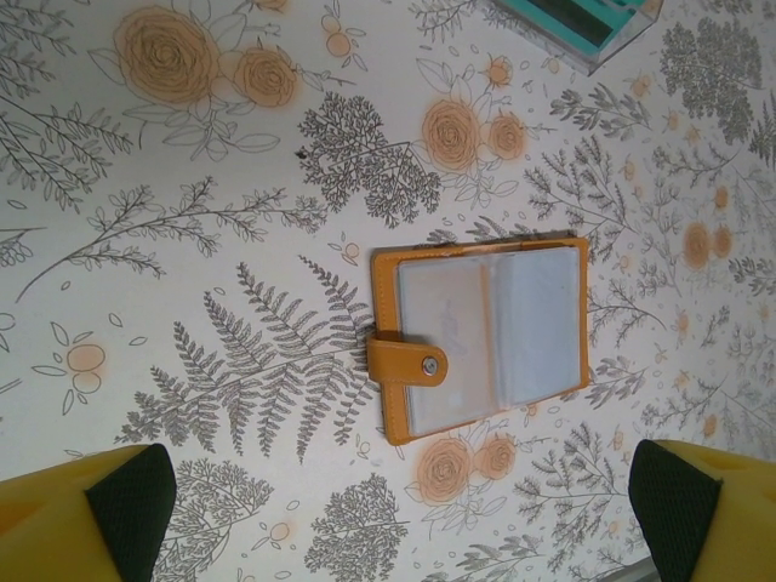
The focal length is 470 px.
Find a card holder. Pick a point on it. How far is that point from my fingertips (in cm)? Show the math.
Where the fingertips would meet: pixel (401, 464), depth ≈ 9.4 cm
Card holder: pixel (480, 336), depth ≈ 27.3 cm
Ahead = object depth − fingertip depth = 27.3 − 9.4 = 17.9 cm
Right of the fingertips ≈ 4.9 cm
Down from the fingertips ≈ -0.9 cm
Distance = √(ahead² + right² + down²) = √(17.9² + 4.9² + (-0.9)²) = 18.6 cm
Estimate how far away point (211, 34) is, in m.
0.206
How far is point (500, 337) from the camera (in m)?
0.279
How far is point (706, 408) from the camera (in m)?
0.414
